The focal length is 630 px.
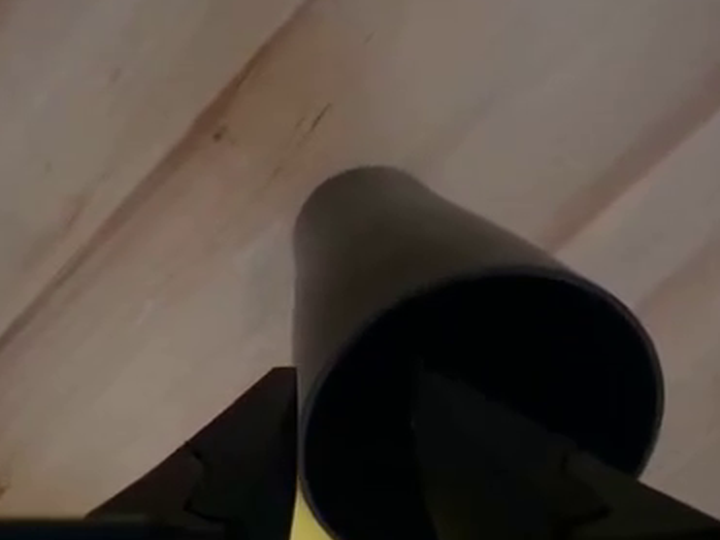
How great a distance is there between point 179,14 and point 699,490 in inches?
13.25

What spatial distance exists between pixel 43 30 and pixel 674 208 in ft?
0.822

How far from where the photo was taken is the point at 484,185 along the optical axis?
0.252 meters

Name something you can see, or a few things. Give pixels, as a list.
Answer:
- cup (455, 373)

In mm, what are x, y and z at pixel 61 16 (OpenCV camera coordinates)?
(-99, -84, 202)

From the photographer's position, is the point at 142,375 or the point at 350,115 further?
the point at 142,375

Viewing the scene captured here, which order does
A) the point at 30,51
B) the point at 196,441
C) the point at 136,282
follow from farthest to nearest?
1. the point at 136,282
2. the point at 30,51
3. the point at 196,441

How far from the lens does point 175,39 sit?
21.1cm

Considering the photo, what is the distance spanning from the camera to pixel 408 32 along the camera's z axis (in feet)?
0.741

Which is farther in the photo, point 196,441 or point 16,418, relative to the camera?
point 16,418

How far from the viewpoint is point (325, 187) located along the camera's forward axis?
0.781ft

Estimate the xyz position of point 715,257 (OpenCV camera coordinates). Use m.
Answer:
(0.152, -0.005, 0.285)

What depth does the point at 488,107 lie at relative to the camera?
242mm

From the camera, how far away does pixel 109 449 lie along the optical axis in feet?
0.868

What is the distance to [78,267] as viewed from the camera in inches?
9.17

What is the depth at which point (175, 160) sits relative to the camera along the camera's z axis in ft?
0.741

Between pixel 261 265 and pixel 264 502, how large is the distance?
0.182 m

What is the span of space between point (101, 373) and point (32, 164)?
0.089 meters
